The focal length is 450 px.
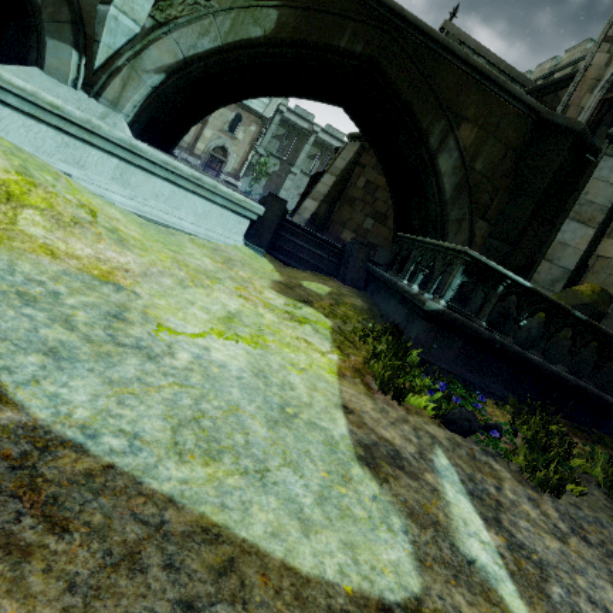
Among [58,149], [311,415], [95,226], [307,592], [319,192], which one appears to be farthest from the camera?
[319,192]

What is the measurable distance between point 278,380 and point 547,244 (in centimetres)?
914

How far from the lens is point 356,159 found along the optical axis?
56.5ft

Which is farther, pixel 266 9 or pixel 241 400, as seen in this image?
pixel 266 9

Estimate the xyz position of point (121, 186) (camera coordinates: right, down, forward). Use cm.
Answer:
(-268, -177, 692)

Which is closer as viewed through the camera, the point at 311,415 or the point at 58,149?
the point at 311,415

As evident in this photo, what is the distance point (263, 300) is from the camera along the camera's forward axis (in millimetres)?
6224

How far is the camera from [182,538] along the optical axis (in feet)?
6.86

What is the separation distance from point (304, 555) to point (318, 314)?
15.0ft

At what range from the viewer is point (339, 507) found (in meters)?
2.89

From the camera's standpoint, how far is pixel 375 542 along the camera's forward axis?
273 centimetres

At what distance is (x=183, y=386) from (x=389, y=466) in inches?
68.8

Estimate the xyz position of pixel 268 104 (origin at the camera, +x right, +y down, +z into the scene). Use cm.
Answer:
(-315, -1788, 4013)

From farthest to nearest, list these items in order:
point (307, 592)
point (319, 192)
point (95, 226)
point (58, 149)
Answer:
point (319, 192) > point (58, 149) > point (95, 226) > point (307, 592)

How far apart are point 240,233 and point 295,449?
6258 mm

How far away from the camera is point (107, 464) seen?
7.53ft

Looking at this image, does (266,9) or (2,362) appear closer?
(2,362)

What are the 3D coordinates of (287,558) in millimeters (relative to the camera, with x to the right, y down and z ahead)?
(-82, 1227, 2267)

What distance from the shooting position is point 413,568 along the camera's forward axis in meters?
2.69

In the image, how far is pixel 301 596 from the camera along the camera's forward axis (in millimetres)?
2091

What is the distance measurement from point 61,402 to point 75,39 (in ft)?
29.5

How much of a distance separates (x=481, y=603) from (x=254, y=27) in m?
9.90

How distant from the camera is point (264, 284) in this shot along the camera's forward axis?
23.2ft
